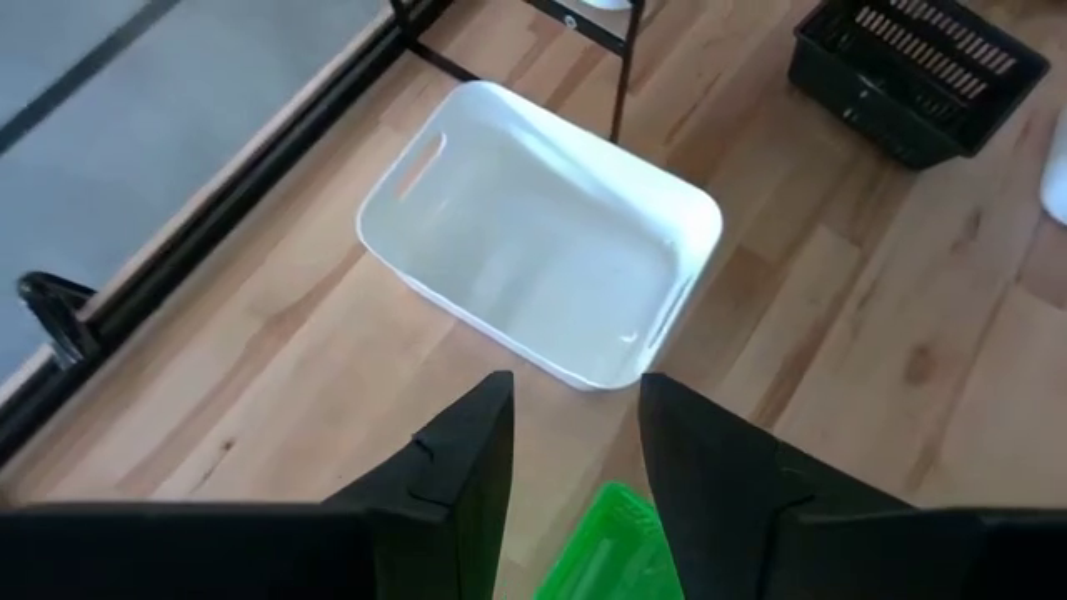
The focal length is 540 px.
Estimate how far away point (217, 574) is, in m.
0.035
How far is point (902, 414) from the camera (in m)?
0.375
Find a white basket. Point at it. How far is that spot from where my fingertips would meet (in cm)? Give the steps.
Where the fingertips would meet: pixel (587, 398), depth ≈ 11.0 cm
White basket: pixel (542, 250), depth ≈ 40.7 cm
Ahead = object depth − fingertip depth = 40.7 − 11.0 = 29.7 cm
Right of the fingertips ≈ -0.6 cm
Down from the fingertips ≈ -5.9 cm
Total distance = √(ahead² + right² + down²) = √(29.7² + (-0.6)² + (-5.9)²) = 30.3 cm
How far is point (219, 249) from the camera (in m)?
0.408
